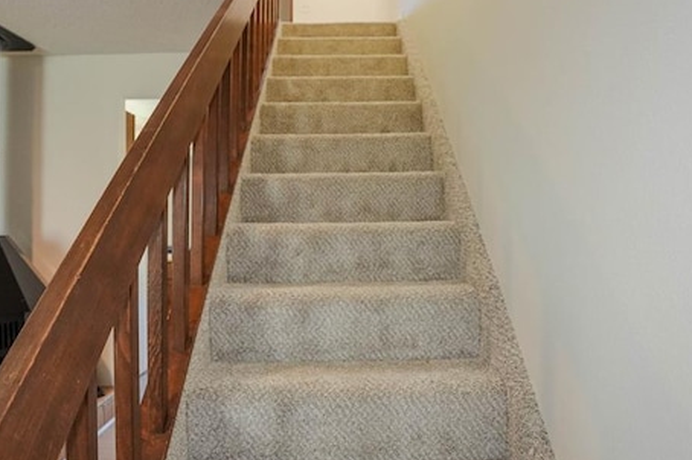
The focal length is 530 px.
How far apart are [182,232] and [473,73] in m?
1.03

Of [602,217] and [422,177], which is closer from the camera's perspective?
[602,217]

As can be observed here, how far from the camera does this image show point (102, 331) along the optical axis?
77 centimetres

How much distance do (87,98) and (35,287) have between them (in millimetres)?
1356

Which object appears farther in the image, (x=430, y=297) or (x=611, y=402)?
(x=430, y=297)

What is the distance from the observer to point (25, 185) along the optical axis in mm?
3697

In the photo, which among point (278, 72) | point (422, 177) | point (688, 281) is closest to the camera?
point (688, 281)

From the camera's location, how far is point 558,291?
3.47ft

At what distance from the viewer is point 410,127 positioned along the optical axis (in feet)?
7.73

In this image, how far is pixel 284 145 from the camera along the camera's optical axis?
7.01 ft

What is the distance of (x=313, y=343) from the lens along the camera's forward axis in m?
1.45

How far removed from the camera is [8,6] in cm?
278

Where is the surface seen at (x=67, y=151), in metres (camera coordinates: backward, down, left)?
(-3.70, -0.55, 1.94)

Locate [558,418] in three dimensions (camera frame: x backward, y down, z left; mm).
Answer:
(-1058, 376, -425)

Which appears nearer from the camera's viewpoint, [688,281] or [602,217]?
[688,281]

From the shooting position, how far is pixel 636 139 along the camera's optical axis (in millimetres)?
787

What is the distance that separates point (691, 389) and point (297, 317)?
961mm

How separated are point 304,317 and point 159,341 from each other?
451 mm

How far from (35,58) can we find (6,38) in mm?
469

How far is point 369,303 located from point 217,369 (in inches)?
17.2

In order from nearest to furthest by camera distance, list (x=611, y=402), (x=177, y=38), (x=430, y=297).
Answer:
(x=611, y=402)
(x=430, y=297)
(x=177, y=38)

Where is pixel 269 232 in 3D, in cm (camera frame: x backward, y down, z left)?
(-168, 1, 24)

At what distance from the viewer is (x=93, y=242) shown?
0.79 m
